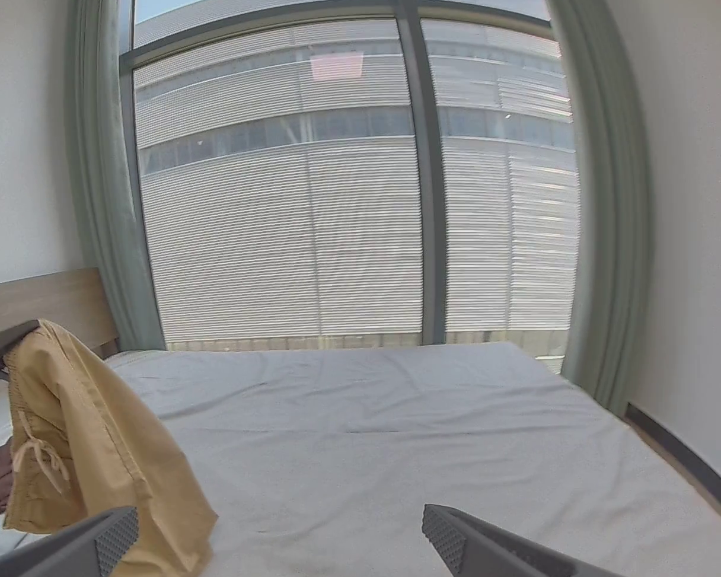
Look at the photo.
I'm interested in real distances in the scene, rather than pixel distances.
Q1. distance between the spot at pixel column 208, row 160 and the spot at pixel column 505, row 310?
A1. 160 centimetres

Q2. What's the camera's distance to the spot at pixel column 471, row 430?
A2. 70 centimetres

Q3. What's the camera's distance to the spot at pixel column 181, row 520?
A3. 30 centimetres

